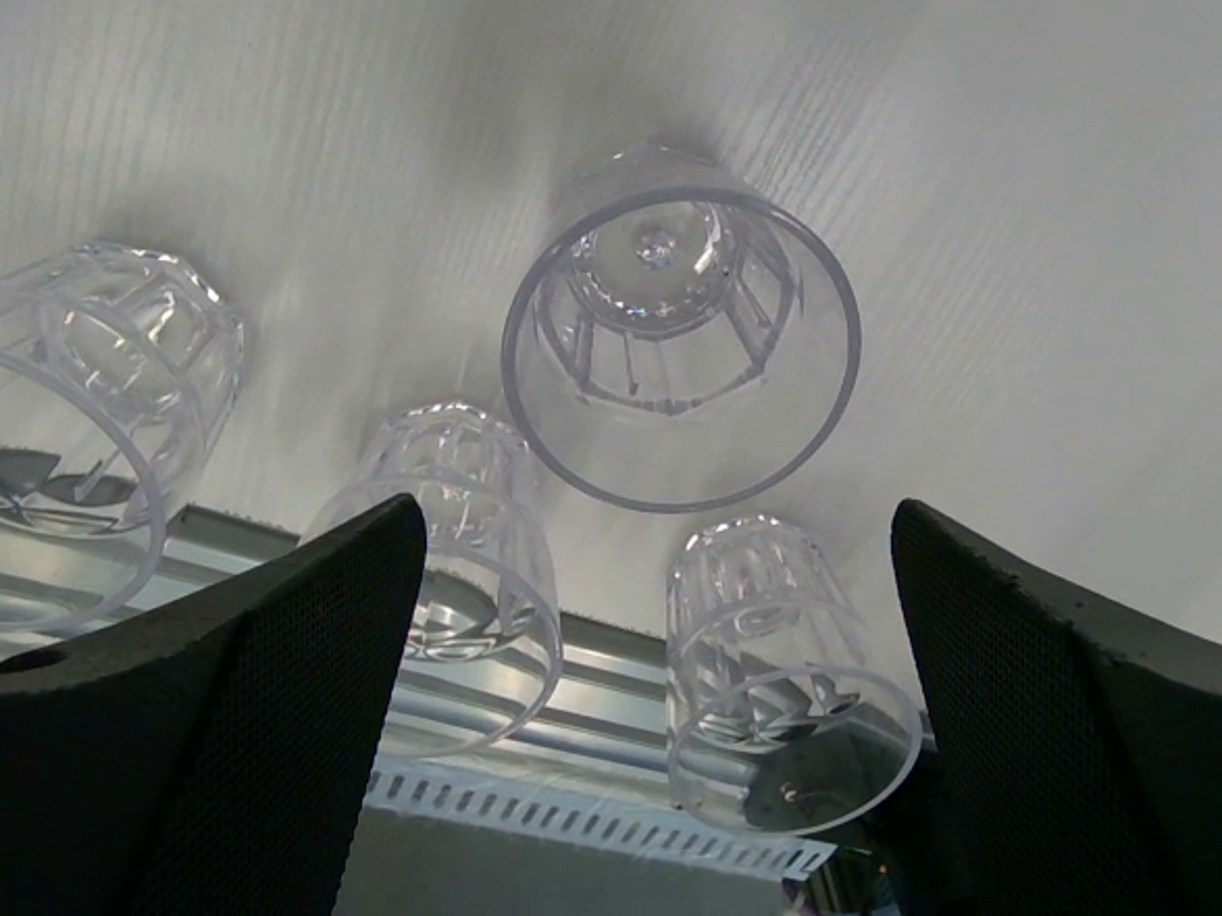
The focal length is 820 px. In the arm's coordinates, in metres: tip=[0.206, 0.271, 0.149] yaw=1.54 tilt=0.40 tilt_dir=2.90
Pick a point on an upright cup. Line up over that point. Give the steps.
Upright cup: at (681, 354)
Where the gripper would land: (623, 279)
Error right in the image ≈ 0.020 m
Error up in the image ≈ -0.028 m
Image right, in the arm's axes = (cos(yaw), sin(yaw)) = (cos(1.54), sin(1.54)) = (0.031, 1.000)
Image up, in the arm's axes = (-sin(yaw), cos(yaw)) = (-1.000, 0.031)
Move = error right * image right + error up * image up = 0.020 * (0.031, 1.000) + (-0.028) * (-1.000, 0.031) = (0.029, 0.019) m
Target = tip + move = (0.206, 0.271) + (0.029, 0.019) = (0.235, 0.290) m
Length of the move = sqrt(0.029^2 + 0.019^2) = 0.035 m
Lined up before the move (within 0.02 m)? 0.035 >= 0.02, so no
